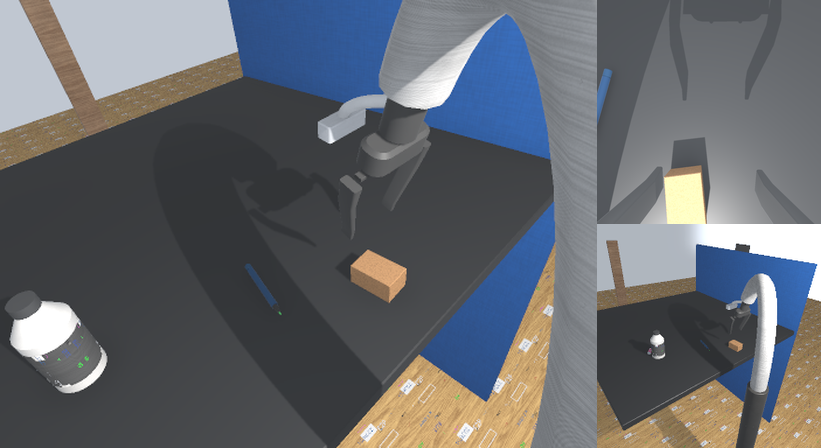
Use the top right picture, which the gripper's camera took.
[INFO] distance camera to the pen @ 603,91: 198 mm
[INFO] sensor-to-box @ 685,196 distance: 159 mm
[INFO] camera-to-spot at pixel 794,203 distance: 195 mm
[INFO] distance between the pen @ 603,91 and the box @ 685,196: 176 mm
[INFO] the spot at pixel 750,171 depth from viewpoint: 198 mm
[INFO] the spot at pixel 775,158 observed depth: 202 mm
